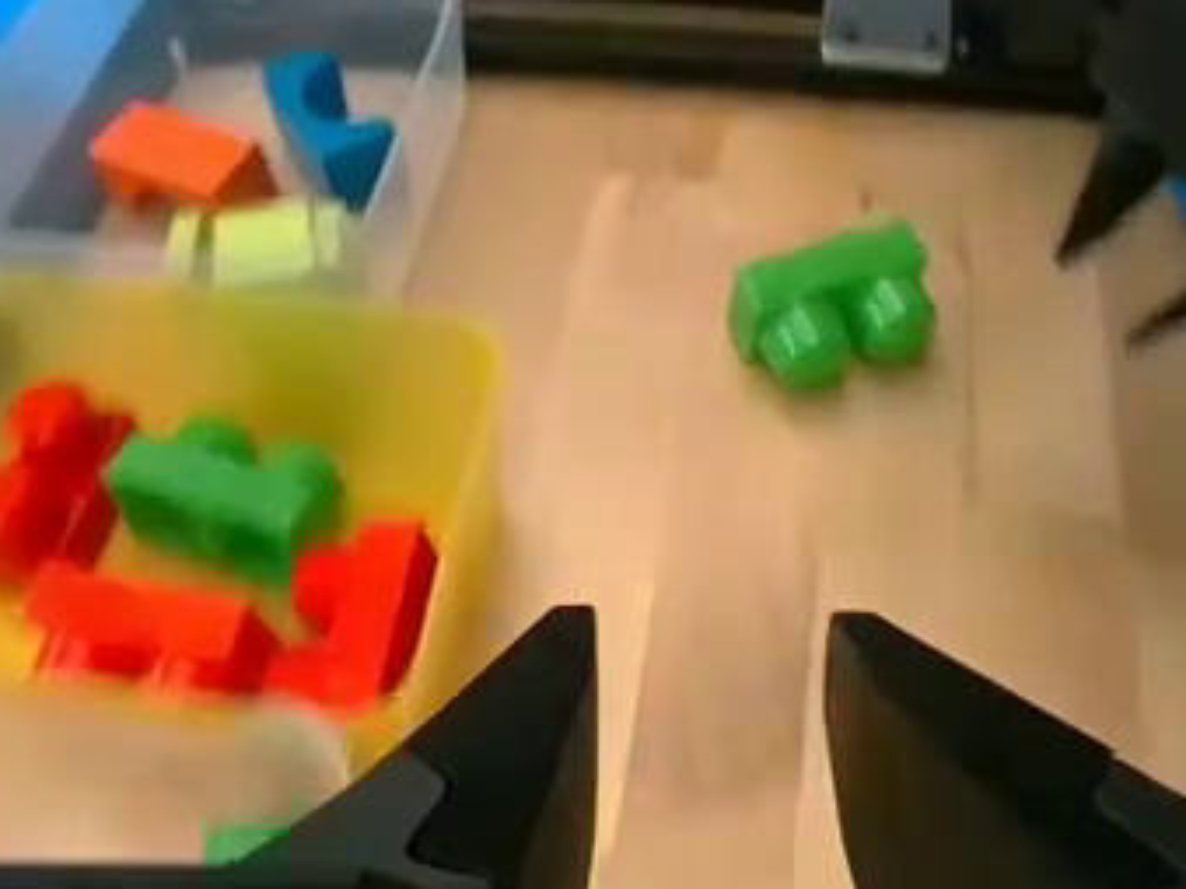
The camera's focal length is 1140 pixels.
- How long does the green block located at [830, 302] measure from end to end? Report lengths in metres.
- around 0.063 m
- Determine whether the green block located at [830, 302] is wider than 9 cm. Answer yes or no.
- no
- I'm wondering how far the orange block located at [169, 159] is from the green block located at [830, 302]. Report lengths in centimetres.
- It comes to 24.4 cm.
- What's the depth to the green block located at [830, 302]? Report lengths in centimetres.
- Close to 37.2 cm.
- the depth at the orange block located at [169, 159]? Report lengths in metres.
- It's about 0.414 m away.
